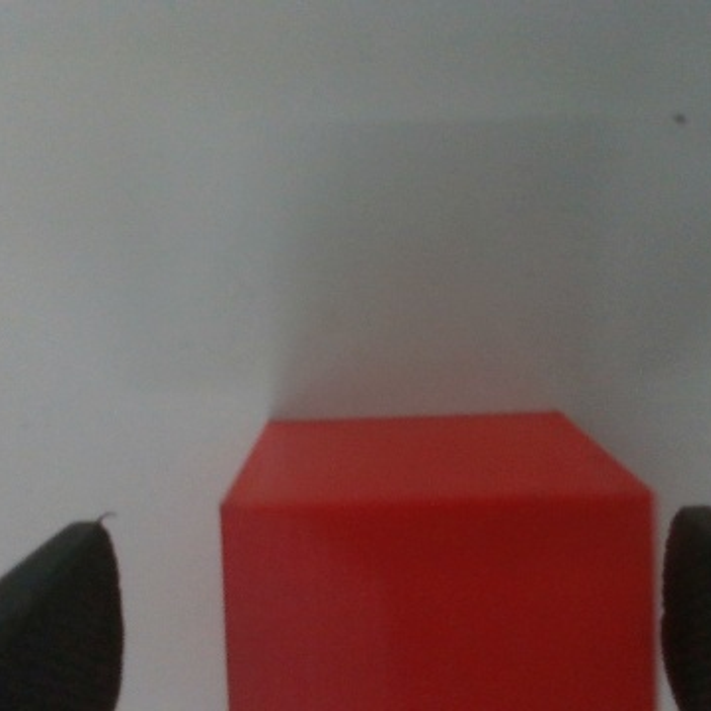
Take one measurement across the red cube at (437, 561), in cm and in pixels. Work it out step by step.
True span: about 5.5 cm
Edge pixels: (224, 561), (652, 561)
Span in the image = 652 - 224 = 428 px
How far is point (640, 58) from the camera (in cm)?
15.1
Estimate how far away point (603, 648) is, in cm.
10.6
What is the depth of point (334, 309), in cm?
15.3
